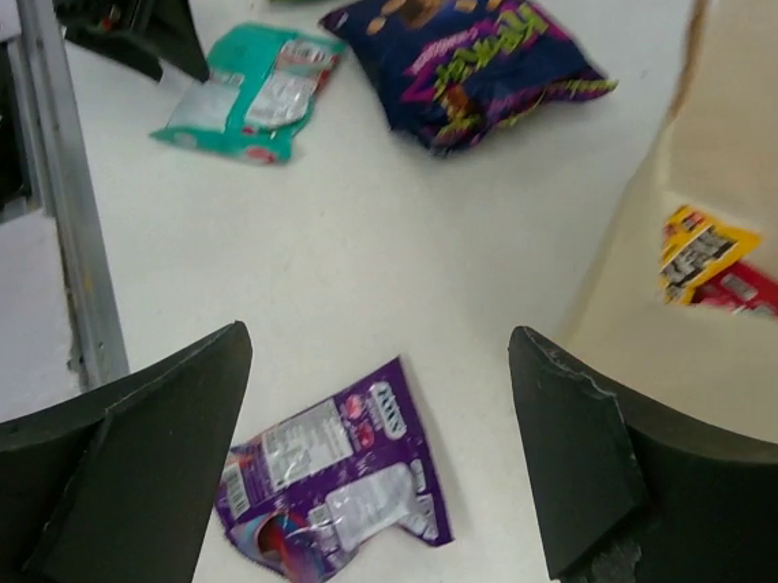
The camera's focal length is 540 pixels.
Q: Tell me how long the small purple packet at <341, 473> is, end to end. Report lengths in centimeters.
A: 15.7 cm
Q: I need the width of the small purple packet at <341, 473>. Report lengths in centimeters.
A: 10.9 cm
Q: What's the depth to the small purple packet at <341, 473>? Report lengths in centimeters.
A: 37.6 cm
